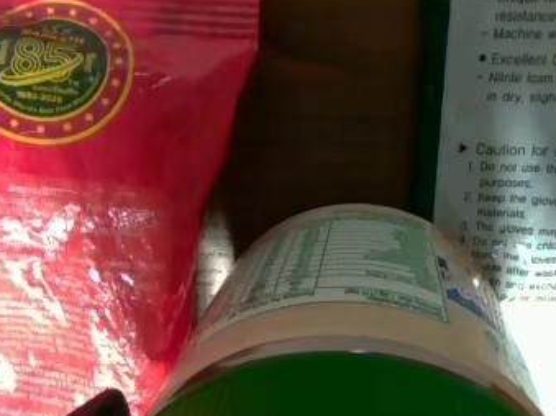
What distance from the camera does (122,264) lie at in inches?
3.87

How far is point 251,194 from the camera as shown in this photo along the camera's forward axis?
0.405 ft

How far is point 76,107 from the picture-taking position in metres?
0.094

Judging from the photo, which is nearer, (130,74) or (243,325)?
(243,325)

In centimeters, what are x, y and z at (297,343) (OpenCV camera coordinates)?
(0.3, 1.7, 6.7)

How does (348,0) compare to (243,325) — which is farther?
(348,0)

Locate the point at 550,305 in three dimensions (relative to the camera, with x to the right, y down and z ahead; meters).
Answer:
(0.062, 0.022, 0.113)

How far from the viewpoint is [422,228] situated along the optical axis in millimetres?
105

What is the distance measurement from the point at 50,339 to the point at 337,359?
0.065m

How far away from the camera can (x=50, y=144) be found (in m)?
0.094

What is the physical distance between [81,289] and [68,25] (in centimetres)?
4.6

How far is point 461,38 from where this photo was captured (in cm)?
10.1

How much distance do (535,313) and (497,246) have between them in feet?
0.063

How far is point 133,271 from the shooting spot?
0.099 meters

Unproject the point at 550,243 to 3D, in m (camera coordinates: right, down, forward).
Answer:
(0.059, 0.008, 0.109)

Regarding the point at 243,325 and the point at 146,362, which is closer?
the point at 243,325

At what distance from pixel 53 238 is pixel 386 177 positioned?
6.8cm

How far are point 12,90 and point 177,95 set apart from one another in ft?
0.087

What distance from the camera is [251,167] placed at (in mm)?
121

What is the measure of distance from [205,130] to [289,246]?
0.085 feet

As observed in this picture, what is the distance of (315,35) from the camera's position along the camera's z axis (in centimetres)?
11.1
